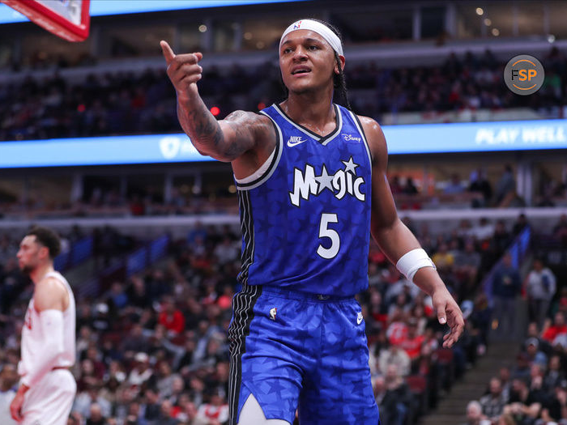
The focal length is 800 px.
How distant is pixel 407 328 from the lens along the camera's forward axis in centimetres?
1349

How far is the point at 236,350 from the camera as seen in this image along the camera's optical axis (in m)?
3.53

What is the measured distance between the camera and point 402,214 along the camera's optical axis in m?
22.6

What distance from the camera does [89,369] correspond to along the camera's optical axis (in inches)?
587

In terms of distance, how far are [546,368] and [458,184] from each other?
12.9 m

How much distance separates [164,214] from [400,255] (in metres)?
22.8

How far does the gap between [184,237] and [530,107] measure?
1143 cm

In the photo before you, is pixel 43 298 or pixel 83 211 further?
pixel 83 211

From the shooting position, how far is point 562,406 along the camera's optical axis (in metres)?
10.5

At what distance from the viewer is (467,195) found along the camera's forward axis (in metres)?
23.2

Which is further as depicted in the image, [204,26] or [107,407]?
[204,26]

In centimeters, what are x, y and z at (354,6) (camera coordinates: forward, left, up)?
(2755, -245, 710)

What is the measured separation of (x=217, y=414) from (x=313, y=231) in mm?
8846

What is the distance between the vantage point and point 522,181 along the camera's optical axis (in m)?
24.6

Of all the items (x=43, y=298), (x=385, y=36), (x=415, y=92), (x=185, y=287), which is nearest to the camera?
(x=43, y=298)

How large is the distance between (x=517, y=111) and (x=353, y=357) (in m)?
19.1

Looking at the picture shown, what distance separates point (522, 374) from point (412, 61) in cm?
1690

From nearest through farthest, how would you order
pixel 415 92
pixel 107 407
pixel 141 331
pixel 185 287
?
1. pixel 107 407
2. pixel 141 331
3. pixel 185 287
4. pixel 415 92

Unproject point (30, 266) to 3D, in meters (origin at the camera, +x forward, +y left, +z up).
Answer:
(5.98, 1.89, -0.41)

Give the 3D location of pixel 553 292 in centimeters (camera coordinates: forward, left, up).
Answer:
(1591, -539, -160)

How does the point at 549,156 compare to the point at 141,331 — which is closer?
the point at 141,331

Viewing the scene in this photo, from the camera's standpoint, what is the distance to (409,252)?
4.00 m

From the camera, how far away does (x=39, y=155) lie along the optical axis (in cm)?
2624
